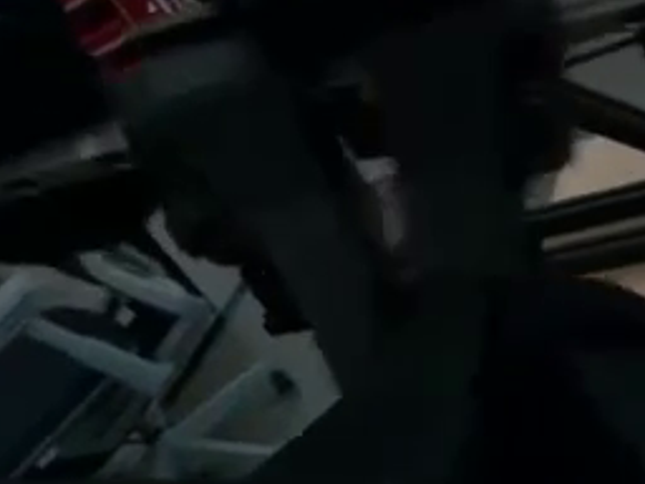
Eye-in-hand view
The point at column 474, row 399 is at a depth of 75 mm.
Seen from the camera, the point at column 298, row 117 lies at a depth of 137 mm.
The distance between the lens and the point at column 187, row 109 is 139 mm.
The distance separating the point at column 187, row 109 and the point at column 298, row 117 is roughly 19 mm.
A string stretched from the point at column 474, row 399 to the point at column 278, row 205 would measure 69 mm.
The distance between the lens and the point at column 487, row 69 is 132 mm.
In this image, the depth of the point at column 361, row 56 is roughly 135 mm.
